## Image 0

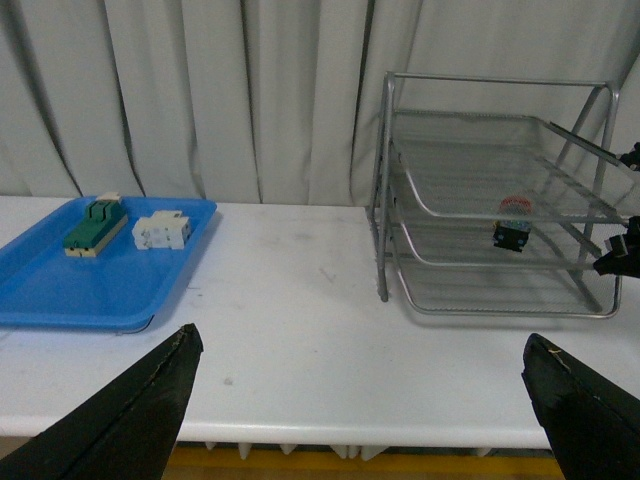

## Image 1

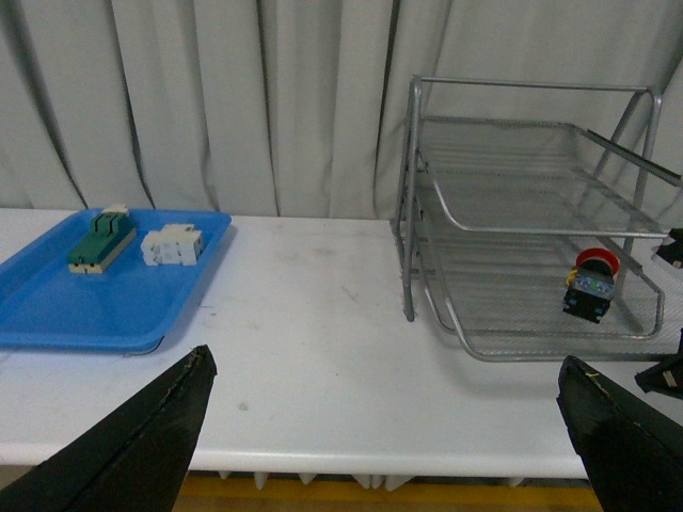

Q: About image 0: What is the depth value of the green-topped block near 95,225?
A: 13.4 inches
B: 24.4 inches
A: B: 24.4 inches
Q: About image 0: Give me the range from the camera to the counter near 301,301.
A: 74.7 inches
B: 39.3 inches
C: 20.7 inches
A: C: 20.7 inches
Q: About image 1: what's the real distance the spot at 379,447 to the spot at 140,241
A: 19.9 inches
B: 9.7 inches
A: A: 19.9 inches
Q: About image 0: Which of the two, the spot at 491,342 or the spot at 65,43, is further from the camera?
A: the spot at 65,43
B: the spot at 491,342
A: A: the spot at 65,43
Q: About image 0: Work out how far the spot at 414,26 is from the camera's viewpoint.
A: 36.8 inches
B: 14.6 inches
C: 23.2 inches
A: C: 23.2 inches
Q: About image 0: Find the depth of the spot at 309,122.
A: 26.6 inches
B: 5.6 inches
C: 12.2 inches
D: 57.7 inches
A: A: 26.6 inches
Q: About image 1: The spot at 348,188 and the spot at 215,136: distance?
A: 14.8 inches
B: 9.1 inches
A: B: 9.1 inches
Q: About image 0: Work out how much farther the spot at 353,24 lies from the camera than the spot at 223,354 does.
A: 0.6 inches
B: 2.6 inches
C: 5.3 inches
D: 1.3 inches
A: C: 5.3 inches
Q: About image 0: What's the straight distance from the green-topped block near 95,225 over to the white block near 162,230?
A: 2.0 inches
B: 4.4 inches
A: B: 4.4 inches
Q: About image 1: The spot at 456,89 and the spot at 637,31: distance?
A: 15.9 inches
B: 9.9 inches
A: B: 9.9 inches
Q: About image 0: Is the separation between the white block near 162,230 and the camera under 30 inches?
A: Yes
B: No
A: A: Yes
